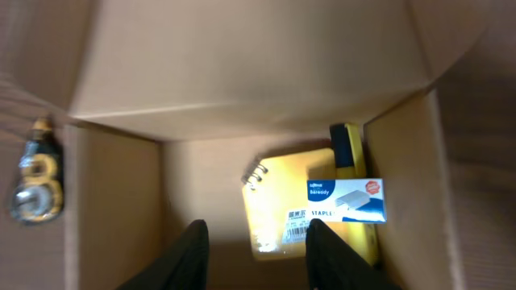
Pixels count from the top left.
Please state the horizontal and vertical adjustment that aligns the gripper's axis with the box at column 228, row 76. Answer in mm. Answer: 15 mm left / 45 mm up
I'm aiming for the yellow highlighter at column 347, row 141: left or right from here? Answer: right
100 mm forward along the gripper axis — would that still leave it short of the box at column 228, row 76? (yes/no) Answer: no
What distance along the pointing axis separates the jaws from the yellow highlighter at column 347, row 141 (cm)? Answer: 11.3 cm
